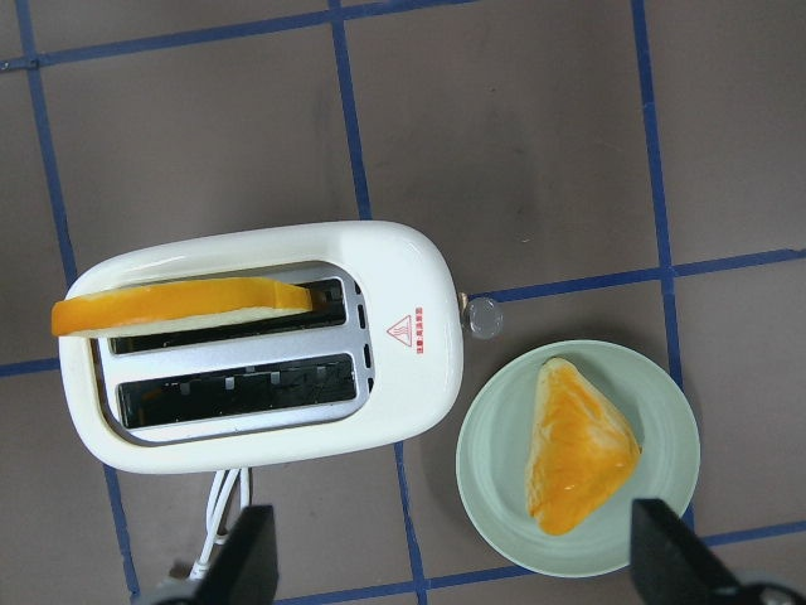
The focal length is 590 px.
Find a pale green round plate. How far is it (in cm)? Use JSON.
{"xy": [490, 480], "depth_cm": 49.2}
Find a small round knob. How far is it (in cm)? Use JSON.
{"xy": [482, 318], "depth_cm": 33.9}
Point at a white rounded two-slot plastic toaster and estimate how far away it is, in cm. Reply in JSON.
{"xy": [417, 391], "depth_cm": 31.9}
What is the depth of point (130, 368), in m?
0.321
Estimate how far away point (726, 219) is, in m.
0.478
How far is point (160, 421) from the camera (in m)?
0.338
